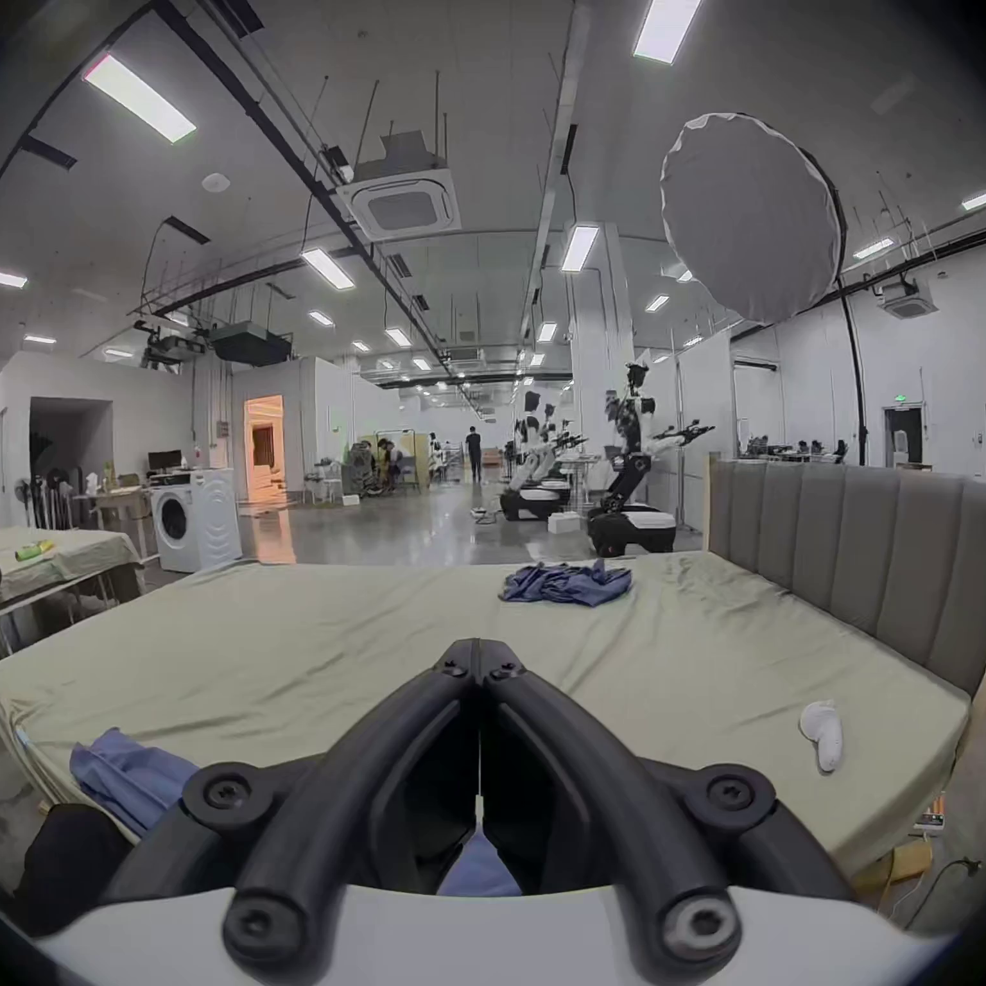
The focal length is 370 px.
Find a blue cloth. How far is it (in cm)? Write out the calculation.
Position in the image: (563, 583)
Endpoints: (504, 583), (631, 583)
Size in pixels = 631 - 504 = 127 px
Physical size ≈ 34.8 cm
Depth = focal length * physical size / size in pixels = 370 * 34.8 / 127 = 101.4 cm
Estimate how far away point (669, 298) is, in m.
6.941
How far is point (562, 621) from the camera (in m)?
0.785
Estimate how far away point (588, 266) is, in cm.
573.8
